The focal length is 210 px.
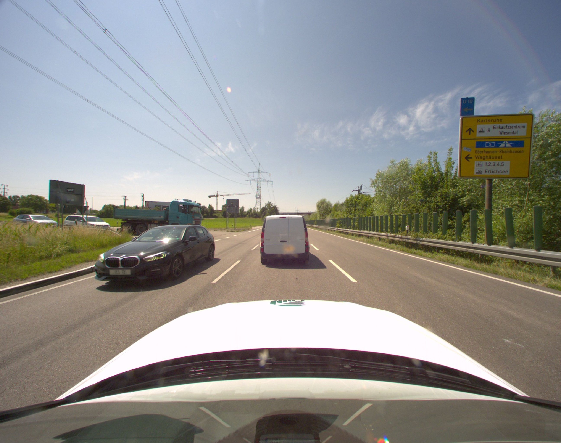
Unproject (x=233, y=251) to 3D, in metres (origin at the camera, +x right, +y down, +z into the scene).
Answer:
(-2.61, 1.58, 10.75)

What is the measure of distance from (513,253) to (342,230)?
695 inches

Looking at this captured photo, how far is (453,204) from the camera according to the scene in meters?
12.8

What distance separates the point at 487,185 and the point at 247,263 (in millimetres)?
13217

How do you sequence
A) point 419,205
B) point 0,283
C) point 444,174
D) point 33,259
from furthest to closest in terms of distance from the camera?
1. point 419,205
2. point 444,174
3. point 33,259
4. point 0,283

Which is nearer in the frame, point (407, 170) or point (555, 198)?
point (555, 198)

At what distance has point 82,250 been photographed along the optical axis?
365 inches

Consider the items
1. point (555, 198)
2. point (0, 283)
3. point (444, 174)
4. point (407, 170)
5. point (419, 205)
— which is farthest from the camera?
point (407, 170)

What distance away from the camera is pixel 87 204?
53.0ft

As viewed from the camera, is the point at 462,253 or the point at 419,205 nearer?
the point at 462,253

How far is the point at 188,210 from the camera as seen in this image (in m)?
19.0

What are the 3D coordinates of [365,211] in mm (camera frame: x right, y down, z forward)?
(9873, -1117, 25690)

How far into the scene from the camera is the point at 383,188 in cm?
1896

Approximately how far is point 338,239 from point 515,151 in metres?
11.6

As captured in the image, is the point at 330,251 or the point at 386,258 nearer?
the point at 386,258

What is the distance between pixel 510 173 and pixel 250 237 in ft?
58.0

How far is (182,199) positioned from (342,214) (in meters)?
22.3

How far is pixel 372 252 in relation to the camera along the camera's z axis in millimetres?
9925

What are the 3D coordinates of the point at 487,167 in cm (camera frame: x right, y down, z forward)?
(814, -210, 843)

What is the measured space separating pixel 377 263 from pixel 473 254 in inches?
137

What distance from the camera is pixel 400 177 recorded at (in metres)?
17.3

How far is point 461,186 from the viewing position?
38.0 ft

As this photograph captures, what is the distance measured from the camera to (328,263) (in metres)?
7.53
